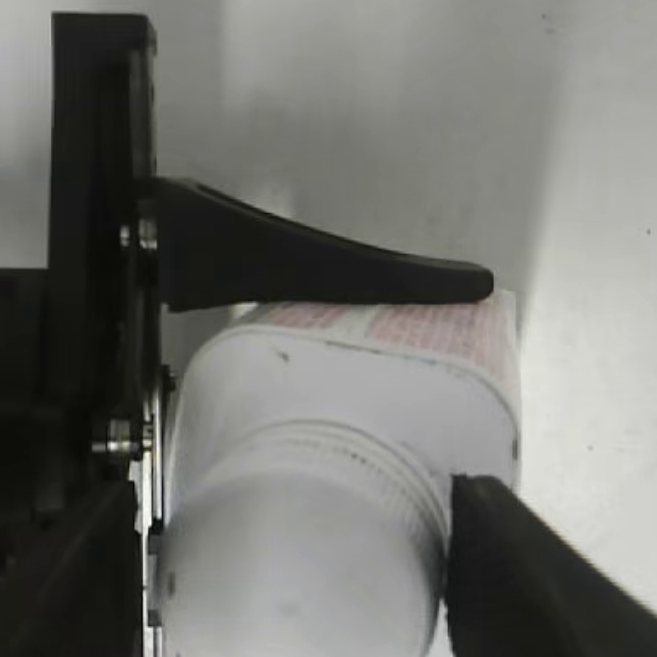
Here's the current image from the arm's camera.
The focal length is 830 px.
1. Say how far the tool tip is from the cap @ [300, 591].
1.0 centimetres
